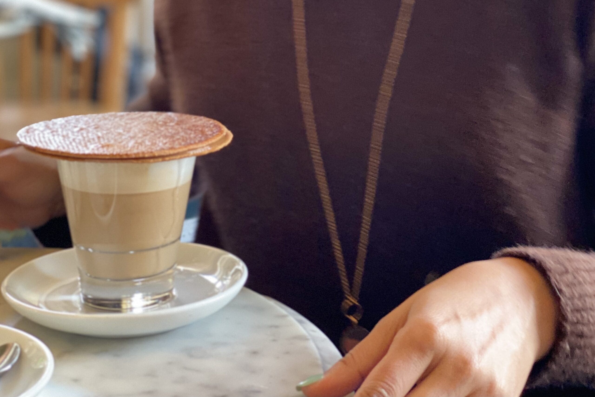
At full length, the drinking glass base measures close to 1.9 inches.
Seen from the camera, the drinking glass base lies at a depth of 19.1 inches.
